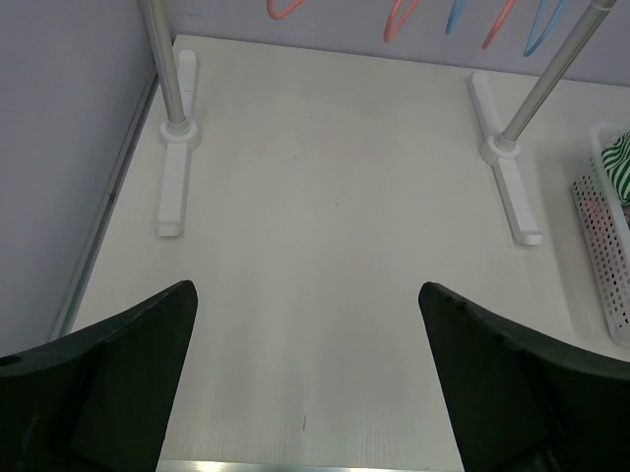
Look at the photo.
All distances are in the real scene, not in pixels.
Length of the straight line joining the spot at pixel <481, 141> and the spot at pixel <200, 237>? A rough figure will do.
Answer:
50 cm
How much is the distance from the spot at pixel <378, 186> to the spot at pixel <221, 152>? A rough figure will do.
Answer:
25 cm
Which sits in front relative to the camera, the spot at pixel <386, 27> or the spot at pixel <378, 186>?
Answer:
The spot at pixel <378, 186>
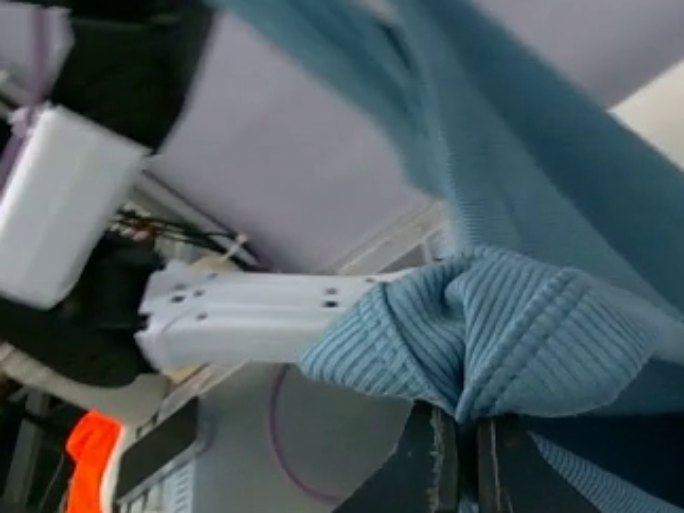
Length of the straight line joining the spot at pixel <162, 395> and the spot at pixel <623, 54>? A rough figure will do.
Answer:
67 cm
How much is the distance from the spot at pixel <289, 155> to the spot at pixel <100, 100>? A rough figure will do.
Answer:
45 cm
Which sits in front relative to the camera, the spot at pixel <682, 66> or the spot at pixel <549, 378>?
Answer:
The spot at pixel <549, 378>
